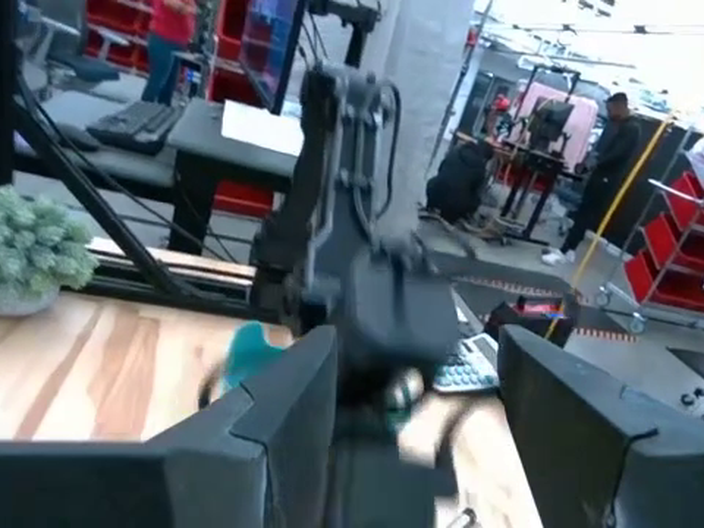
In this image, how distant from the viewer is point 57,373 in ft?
1.698

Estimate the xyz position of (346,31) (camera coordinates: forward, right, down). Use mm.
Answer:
(1466, -14, -713)

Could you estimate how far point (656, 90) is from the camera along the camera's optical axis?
4342 millimetres

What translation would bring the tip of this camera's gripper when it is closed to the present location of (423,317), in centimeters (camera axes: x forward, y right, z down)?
(11.9, 1.9, 0.7)

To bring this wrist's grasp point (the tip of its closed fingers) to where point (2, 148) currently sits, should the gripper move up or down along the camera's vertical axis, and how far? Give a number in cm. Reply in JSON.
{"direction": "up", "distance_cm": 15.1}

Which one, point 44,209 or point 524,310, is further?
point 524,310

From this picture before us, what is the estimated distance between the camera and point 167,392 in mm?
539

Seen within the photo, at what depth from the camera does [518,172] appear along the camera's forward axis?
476.4 cm

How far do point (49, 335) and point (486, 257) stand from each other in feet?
12.408

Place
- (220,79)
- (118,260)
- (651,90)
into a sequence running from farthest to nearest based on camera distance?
(651,90)
(220,79)
(118,260)

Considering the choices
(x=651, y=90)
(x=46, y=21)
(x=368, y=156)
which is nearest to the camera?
(x=368, y=156)

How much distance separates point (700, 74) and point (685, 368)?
8.557 ft

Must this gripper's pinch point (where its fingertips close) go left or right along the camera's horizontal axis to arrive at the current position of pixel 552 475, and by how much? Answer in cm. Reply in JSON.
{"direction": "right", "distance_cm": 1.8}

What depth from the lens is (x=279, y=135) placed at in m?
1.158

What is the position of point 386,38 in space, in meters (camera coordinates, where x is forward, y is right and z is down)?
(2.070, 0.152, -0.979)

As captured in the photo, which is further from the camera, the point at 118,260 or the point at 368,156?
the point at 118,260

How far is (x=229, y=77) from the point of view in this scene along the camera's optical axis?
7.051 ft

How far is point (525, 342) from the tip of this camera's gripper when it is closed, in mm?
26

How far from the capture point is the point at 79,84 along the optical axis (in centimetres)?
377.0

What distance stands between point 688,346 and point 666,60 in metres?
2.593

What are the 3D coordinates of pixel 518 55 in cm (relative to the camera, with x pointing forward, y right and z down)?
(481.7, 171.0, -214.2)

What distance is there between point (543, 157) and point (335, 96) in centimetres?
457.8

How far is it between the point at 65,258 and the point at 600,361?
3109 millimetres

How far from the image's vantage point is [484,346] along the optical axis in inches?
30.71

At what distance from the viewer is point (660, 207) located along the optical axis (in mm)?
3541

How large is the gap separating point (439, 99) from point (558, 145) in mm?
2771

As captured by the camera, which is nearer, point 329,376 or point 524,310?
point 329,376
